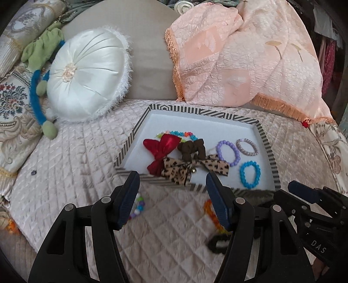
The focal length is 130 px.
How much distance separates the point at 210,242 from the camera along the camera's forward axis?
160mm

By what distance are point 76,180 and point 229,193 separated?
0.30 m

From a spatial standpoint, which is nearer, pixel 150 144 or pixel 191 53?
pixel 150 144

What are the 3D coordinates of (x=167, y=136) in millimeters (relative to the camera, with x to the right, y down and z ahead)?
(-9, -13, 291)

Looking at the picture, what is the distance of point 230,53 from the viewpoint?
1.162 feet

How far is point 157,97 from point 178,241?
0.49 metres

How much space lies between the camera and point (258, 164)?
260 millimetres

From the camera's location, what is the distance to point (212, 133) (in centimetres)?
34.3

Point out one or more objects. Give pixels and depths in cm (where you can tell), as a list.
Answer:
- dark scrunchie [217, 244]: 16.0 cm
- leopard-print bow [185, 168]: 22.3 cm
- purple bead bracelet [227, 152]
- red bow [161, 152]: 26.7 cm
- quilted bedspread [71, 156]: 28.6 cm
- colourful bead bracelet [185, 133]

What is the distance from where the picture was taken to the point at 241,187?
233 mm

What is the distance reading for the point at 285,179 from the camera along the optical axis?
0.24 m

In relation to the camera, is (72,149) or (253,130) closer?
(72,149)

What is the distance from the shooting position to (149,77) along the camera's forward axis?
1.535 ft

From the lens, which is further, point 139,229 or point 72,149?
point 72,149

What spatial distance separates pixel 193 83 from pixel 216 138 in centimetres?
22.0

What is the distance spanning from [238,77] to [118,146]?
17.10 inches

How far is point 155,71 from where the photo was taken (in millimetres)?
452

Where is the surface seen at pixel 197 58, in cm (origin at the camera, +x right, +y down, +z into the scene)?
(7.9, -26.7, 36.1)
